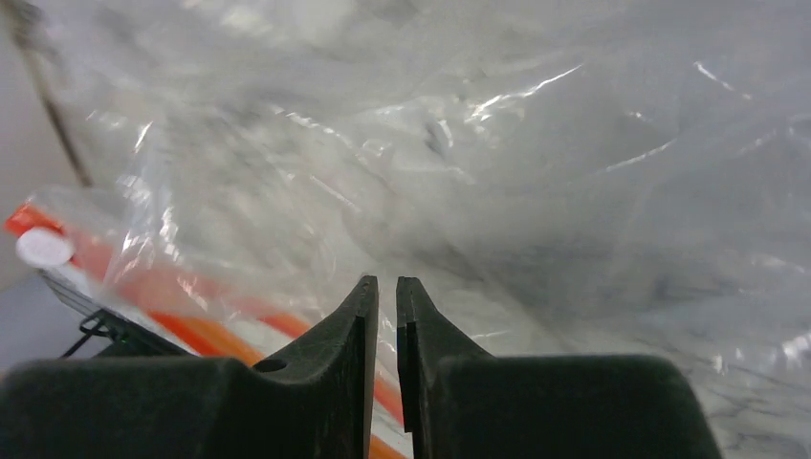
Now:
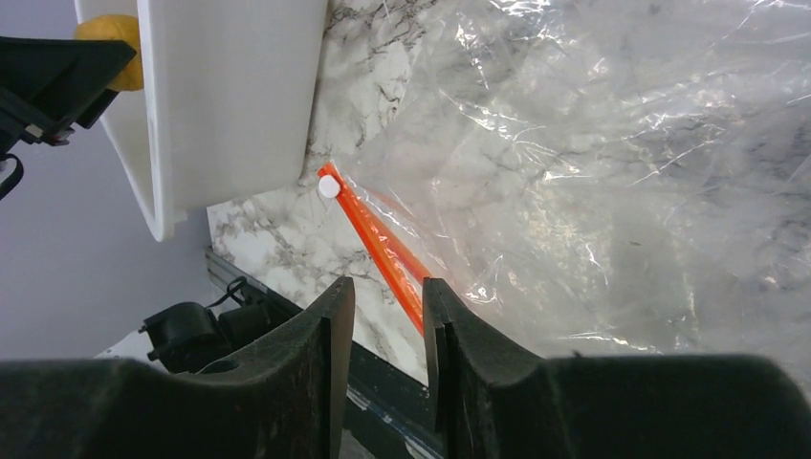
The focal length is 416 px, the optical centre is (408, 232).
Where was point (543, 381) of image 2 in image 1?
on the gripper
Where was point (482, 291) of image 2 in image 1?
hidden
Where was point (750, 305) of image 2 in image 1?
hidden
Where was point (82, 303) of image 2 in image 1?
out of view
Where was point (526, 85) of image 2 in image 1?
[317, 165]
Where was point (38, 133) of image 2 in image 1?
out of view
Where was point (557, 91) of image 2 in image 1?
[357, 180]
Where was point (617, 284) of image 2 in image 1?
hidden
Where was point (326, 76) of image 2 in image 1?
[61, 104]
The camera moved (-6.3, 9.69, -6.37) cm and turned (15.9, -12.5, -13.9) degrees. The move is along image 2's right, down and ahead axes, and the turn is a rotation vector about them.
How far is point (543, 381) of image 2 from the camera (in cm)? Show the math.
Same point in image 1: it moves with the camera, so can't triangulate
Depth by eye ≈ 3.3 cm
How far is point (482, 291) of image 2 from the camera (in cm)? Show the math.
Same point in image 1: hidden, so can't triangulate
Depth by eye ≈ 28.4 cm
